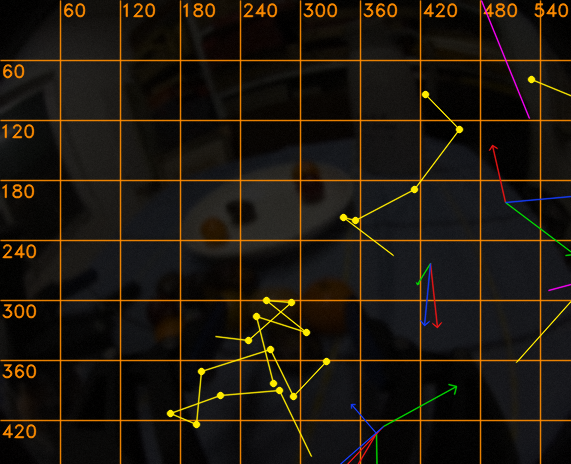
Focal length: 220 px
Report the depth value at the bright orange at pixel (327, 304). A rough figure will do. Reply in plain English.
In camera coordinates, the bright orange at pixel (327, 304) has a depth of 15 cm.
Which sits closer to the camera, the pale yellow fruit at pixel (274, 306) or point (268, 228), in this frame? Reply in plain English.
Of the pale yellow fruit at pixel (274, 306) and point (268, 228), nearest the camera position is the pale yellow fruit at pixel (274, 306).
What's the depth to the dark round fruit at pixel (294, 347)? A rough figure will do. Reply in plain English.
From where the picture was taken, the dark round fruit at pixel (294, 347) is about 14 cm away.
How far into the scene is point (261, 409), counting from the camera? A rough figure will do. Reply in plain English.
Relative to the camera, point (261, 409) sits at a depth of 12 cm.
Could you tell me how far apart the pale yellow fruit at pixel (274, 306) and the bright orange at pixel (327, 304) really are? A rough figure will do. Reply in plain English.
From the pale yellow fruit at pixel (274, 306) to the bright orange at pixel (327, 304) it is 4 cm.
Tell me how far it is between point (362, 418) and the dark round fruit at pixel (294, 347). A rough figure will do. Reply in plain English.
The 3D distance between point (362, 418) and the dark round fruit at pixel (294, 347) comes to 7 cm.
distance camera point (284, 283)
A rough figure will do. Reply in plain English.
The z-distance from the camera to point (284, 283) is 22 cm.
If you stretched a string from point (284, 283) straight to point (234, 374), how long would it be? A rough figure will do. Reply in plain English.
The actual distance between point (284, 283) and point (234, 374) is close to 10 cm.
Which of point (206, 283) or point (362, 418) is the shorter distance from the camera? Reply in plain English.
When point (206, 283) and point (362, 418) are compared by distance to the camera, the closer is point (362, 418).
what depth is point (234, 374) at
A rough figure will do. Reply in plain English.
The range from the camera to point (234, 374) is 15 cm.
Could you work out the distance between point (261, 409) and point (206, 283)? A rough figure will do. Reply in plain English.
Between point (261, 409) and point (206, 283), the distance is 12 cm.
